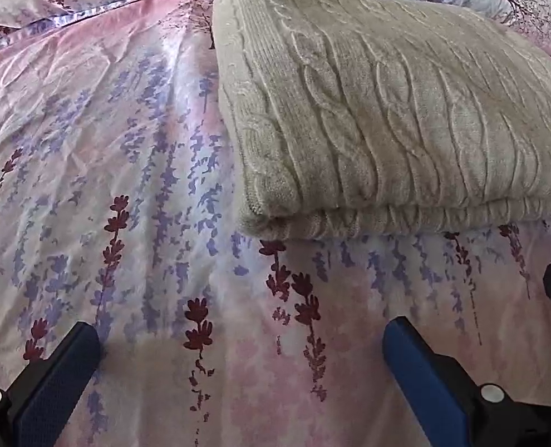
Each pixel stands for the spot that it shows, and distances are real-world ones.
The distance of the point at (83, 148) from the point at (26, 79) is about 12.3 cm.
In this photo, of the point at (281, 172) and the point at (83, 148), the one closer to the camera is the point at (281, 172).
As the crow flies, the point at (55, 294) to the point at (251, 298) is 8.1 cm.
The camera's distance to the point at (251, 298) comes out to 12.8 cm.
